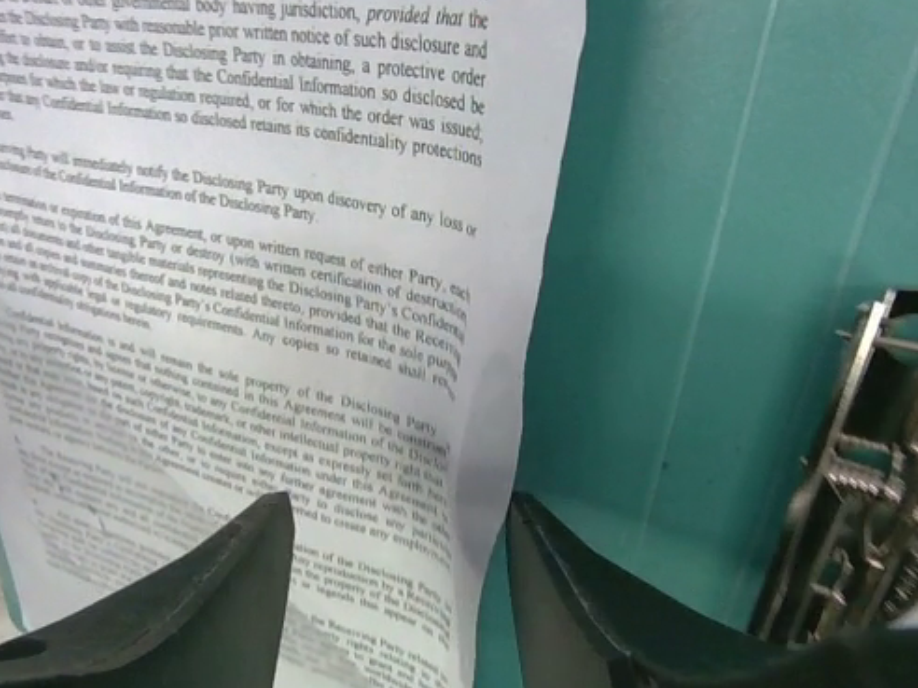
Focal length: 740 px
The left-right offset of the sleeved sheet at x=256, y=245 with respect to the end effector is 3.2 cm to the left.
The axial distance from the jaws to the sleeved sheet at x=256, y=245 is 5.5 cm.
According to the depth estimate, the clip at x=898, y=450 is 12.1 cm from the camera.
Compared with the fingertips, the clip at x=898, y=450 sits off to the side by 8.5 cm to the right.
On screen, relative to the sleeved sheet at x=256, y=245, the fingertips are lower.
